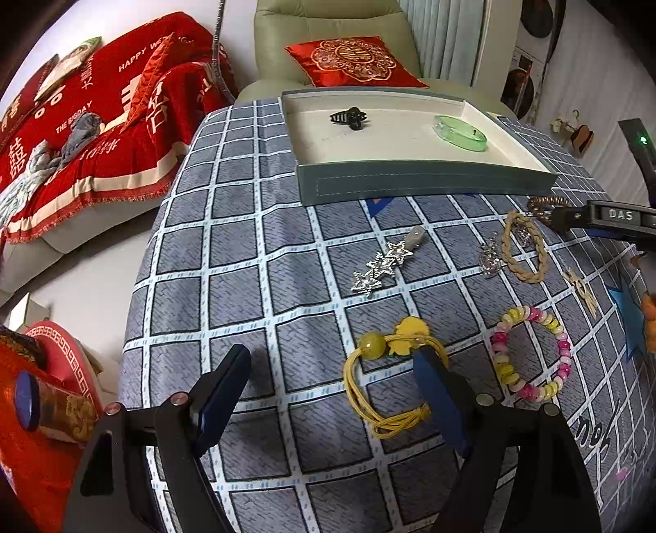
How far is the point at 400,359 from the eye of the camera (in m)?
0.119

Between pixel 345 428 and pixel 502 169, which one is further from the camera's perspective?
pixel 502 169

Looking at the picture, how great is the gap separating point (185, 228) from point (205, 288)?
0.057 m

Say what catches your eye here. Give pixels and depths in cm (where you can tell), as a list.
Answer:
- yellow hair tie (385, 381)
- checked cloth (246, 287): 14.3 cm

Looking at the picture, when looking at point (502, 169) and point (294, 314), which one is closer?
point (294, 314)

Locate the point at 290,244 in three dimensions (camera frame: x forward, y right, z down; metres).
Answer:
(0.158, -0.025, -0.023)

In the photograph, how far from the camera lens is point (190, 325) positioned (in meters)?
0.128

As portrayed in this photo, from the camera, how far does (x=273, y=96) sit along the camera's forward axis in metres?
0.507

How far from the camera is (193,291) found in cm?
13.9

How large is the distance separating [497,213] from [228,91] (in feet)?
2.604

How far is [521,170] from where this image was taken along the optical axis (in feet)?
0.557

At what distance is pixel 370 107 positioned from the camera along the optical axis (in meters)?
0.291

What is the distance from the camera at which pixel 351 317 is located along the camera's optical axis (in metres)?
0.132

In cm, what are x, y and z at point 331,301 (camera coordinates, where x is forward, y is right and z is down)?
(13.7, 0.0, 1.2)

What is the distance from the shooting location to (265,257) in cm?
15.4

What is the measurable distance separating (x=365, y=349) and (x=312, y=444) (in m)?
0.052

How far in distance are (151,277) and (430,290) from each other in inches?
7.08

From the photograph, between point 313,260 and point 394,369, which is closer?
point 394,369
